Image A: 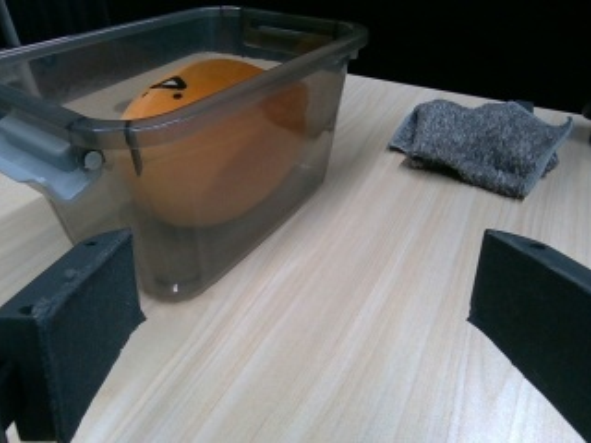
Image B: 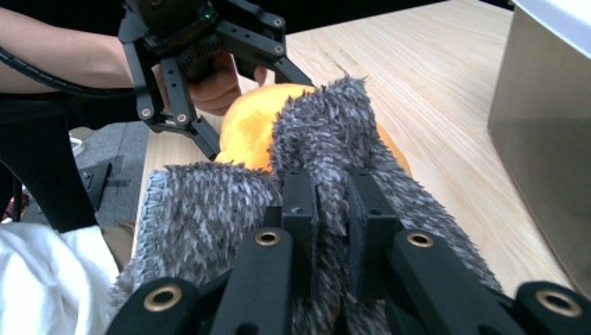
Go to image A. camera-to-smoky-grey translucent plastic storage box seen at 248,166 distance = 24.3 centimeters
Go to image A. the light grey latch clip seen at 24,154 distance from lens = 18.4 centimeters
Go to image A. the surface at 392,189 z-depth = 36.4 centimeters
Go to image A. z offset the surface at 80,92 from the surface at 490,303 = 18.7 centimeters
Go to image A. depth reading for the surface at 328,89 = 29.0 centimeters
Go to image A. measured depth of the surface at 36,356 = 5.8 centimeters
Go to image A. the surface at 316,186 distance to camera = 35.1 centimeters
